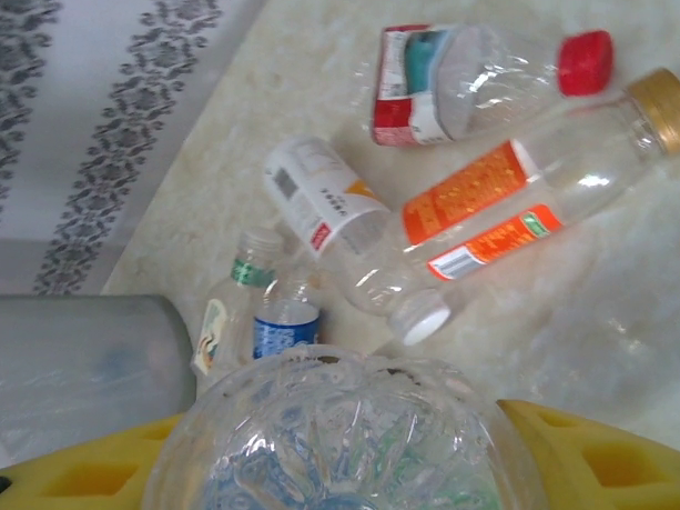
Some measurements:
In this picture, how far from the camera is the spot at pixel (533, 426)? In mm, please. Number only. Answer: 79
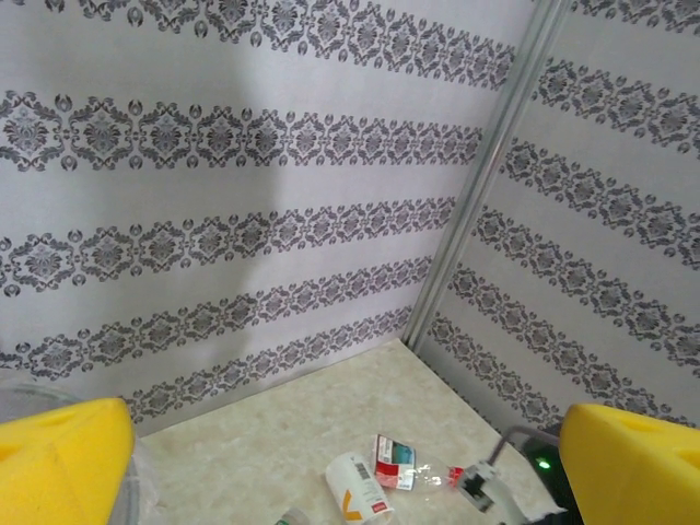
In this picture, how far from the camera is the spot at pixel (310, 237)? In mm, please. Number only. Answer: 658
